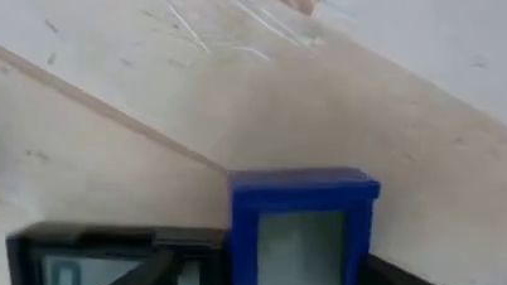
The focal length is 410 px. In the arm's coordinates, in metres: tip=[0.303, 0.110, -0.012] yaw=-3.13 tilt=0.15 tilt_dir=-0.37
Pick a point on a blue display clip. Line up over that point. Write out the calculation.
Blue display clip: pixel (300, 208)
Going straight down, the gripper lands at: (267, 268)
Gap right in the picture ≈ 0.007 m
Gap up in the picture ≈ 0.022 m
Picture right, in the arm's axes = (cos(yaw), sin(yaw)) = (cos(-3.13), sin(-3.13)) = (-1.000, -0.012)
Picture up, in the arm's axes = (-sin(yaw), cos(yaw)) = (0.012, -1.000)
Move = gap right · picture right + gap up · picture up = 0.007 · (-1.000, -0.012) + 0.022 · (0.012, -1.000) = (-0.007, -0.022) m
Goal = tip + move = (0.303, 0.110) + (-0.007, -0.022) = (0.296, 0.088) m
Length of the move = √((-0.007)² + (-0.022)²) = 0.023 m
Already lined up (within 0.02 m)? 0.023 ≥ 0.02, so no
